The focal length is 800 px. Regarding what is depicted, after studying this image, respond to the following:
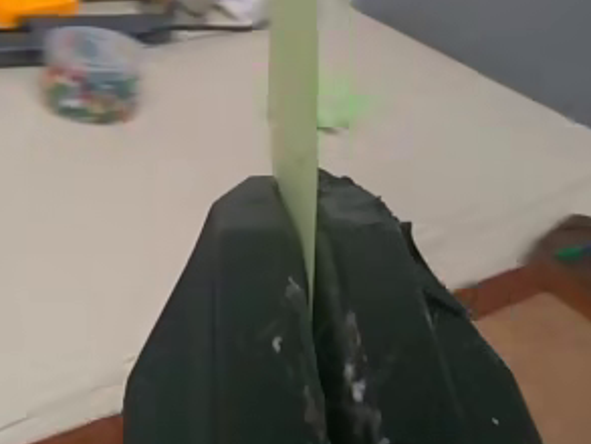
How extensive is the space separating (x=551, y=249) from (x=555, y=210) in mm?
105

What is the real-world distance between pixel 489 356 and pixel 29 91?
1.645 feet

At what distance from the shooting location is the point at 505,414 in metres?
0.065

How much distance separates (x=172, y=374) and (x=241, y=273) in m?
0.012

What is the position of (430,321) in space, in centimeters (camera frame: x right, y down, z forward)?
(1.1, 0.8, 6.9)

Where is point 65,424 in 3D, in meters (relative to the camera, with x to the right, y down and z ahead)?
(-0.084, 0.074, 0.291)

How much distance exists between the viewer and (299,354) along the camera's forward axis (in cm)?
6.4

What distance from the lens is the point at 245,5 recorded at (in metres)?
0.744

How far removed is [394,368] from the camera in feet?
0.208

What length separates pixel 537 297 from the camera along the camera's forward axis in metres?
0.421

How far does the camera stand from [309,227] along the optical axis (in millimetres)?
78

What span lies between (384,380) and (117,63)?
0.468m

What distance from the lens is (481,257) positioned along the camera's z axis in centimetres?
48.4

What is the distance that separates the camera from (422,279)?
73 millimetres

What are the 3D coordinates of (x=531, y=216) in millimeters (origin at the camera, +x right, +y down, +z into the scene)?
(157, -4, 548)

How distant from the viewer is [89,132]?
19.35 inches
